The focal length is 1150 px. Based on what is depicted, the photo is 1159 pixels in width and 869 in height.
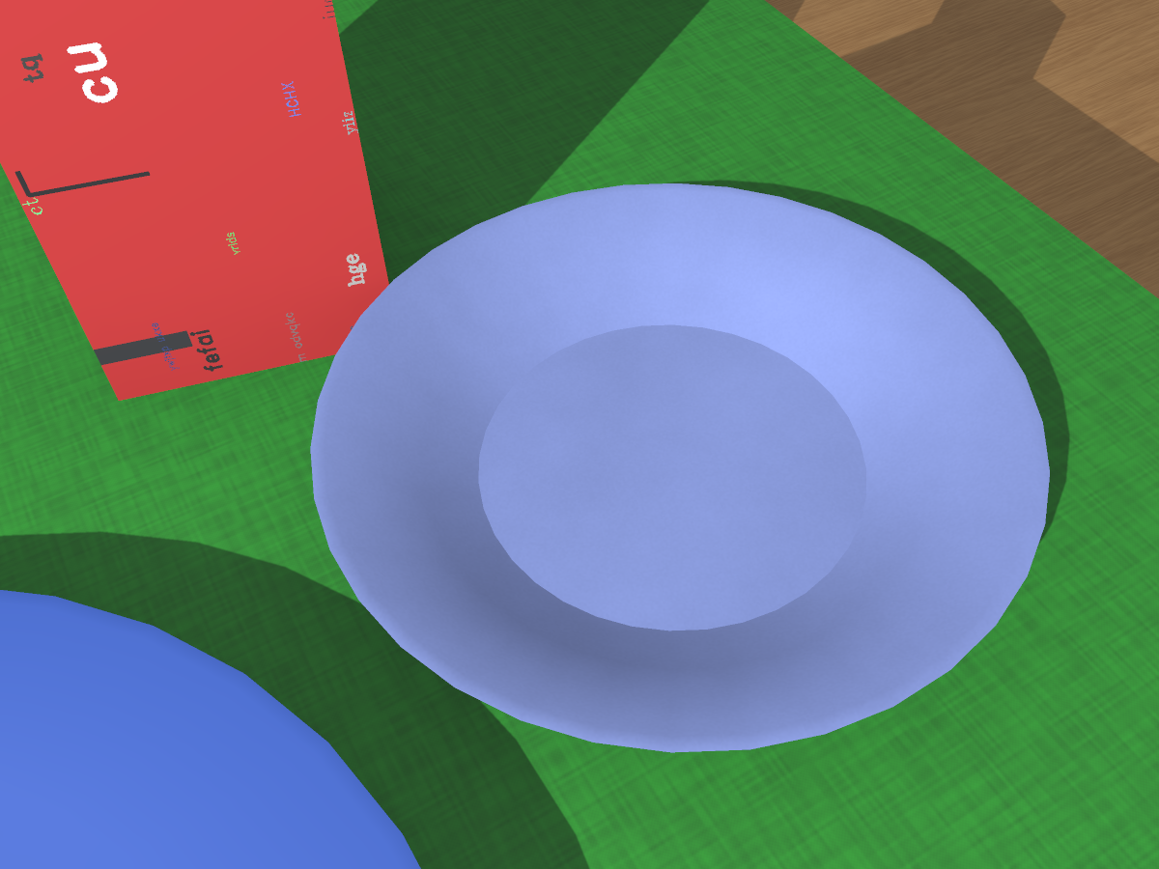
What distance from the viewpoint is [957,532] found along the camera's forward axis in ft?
0.80

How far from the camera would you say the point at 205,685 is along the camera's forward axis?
21.6 centimetres

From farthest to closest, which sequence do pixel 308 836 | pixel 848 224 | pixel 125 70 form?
1. pixel 848 224
2. pixel 125 70
3. pixel 308 836

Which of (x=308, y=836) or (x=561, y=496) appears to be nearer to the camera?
(x=308, y=836)

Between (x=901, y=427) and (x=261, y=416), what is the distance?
156mm

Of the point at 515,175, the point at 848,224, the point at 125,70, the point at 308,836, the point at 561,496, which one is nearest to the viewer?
the point at 308,836

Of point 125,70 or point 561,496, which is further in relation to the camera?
point 561,496

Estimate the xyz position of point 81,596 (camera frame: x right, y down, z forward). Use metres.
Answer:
(-0.110, 0.036, 0.255)

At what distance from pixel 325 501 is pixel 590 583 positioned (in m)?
0.06

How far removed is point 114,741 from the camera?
8.49 inches

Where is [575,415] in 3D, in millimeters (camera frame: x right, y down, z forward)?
(-1, -5, 280)

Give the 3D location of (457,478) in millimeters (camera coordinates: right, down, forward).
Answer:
(-28, 10, 266)

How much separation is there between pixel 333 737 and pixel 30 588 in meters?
0.08

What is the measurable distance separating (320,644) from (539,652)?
50 millimetres

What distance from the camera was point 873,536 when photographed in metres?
0.25

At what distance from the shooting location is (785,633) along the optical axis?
0.24 m

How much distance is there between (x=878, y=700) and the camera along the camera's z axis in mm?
211

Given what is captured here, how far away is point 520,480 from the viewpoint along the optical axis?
0.27 meters

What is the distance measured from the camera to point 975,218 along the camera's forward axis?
32.9 cm

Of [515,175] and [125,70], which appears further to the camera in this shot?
[515,175]

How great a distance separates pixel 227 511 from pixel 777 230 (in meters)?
0.15

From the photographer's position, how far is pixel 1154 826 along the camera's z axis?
21.7 centimetres

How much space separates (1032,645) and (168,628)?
7.25 inches
